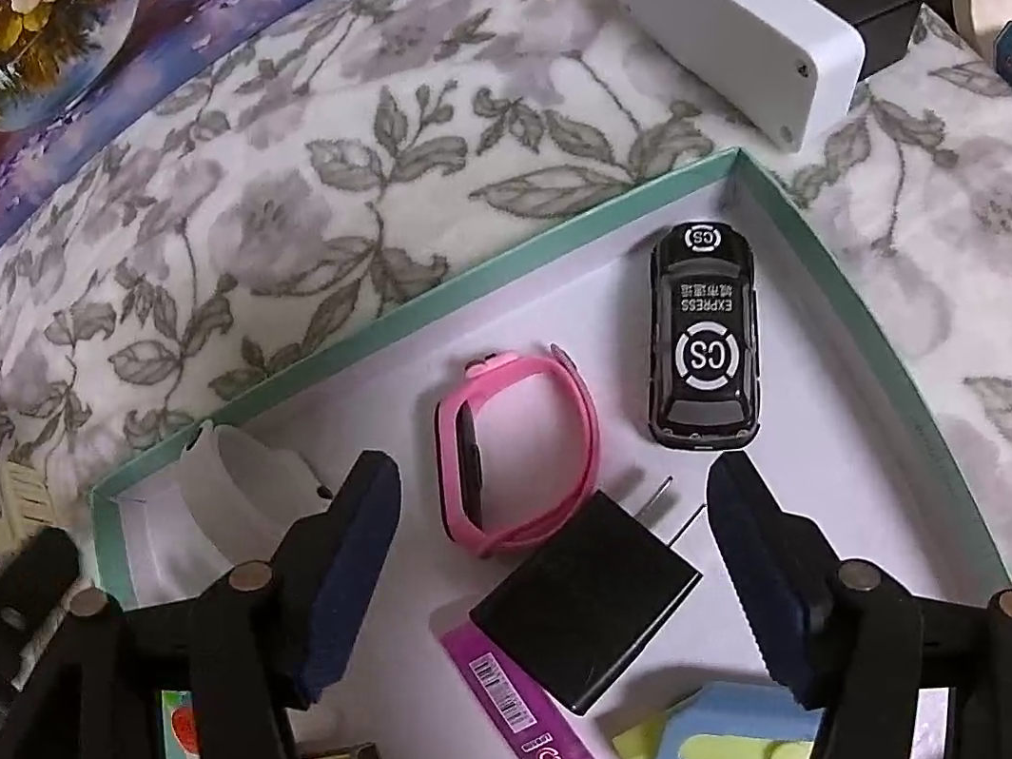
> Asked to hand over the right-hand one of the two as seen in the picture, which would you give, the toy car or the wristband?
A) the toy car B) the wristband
A) the toy car
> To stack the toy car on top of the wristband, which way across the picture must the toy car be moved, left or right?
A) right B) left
B) left
